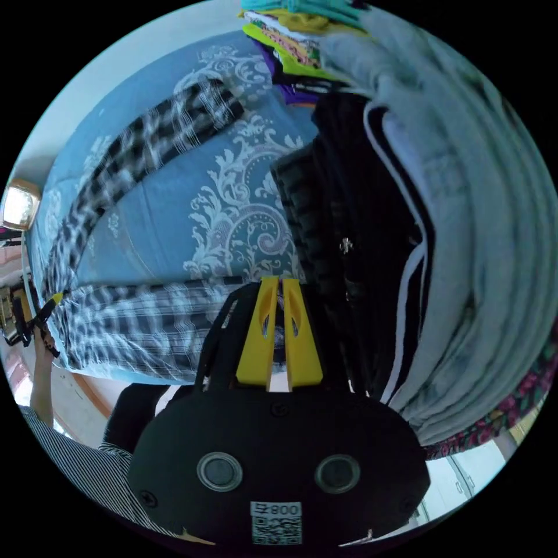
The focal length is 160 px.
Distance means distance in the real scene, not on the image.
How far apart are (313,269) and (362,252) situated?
7.0cm

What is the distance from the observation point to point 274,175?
0.493ft

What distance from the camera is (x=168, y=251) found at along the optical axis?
0.206 m

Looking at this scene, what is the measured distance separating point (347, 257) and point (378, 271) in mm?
26

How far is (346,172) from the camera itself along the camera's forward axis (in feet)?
0.281

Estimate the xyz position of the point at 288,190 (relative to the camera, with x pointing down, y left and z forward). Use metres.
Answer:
(-0.087, -0.009, 0.137)

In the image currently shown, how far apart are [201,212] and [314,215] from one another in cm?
15.1

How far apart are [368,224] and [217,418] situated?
0.122m

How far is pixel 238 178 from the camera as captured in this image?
7.23 inches

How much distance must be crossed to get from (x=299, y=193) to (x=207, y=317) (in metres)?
0.209

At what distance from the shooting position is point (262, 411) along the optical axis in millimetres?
43

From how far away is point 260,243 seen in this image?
0.683 feet

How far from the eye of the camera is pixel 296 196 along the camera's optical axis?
0.450 feet

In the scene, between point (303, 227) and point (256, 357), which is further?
point (303, 227)

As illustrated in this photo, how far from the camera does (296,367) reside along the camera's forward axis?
2.50 inches

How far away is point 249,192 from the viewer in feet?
0.621

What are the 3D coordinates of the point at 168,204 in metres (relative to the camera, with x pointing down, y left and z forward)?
(-0.114, 0.158, 0.188)

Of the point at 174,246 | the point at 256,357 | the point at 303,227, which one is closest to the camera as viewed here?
the point at 256,357

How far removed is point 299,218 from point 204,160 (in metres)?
0.165

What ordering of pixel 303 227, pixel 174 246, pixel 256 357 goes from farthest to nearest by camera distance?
pixel 174 246 > pixel 303 227 > pixel 256 357

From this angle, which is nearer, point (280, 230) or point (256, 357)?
point (256, 357)

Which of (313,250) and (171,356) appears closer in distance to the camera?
(313,250)

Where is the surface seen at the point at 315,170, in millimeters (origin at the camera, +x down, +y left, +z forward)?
(-104, -34, 127)
